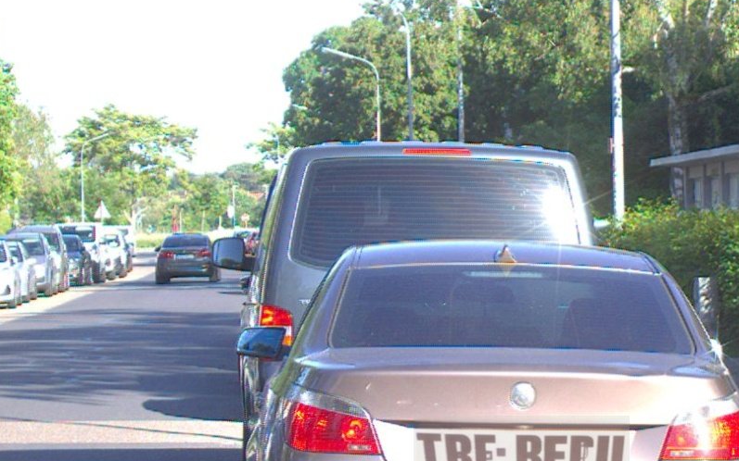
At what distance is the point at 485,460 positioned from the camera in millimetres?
10381

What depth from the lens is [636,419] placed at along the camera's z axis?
10.4 metres

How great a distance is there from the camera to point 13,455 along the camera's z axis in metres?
21.1

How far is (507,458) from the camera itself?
10494mm

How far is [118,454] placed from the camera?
69.4 ft

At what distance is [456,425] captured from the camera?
33.8 ft

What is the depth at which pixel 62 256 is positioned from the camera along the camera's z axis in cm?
7415

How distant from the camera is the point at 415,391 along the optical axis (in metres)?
10.3

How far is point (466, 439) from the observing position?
1013cm

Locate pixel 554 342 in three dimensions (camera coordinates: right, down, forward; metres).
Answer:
(0.64, 0.39, 11.09)

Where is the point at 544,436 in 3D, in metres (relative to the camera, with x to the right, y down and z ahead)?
(0.57, 0.66, 10.24)
